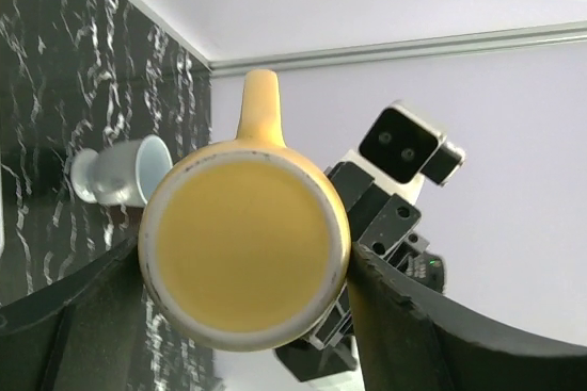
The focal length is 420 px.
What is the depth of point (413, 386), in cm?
7.7
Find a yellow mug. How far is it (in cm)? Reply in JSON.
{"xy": [244, 233], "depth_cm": 11.2}
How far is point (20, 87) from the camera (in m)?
0.419
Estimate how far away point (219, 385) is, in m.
0.946
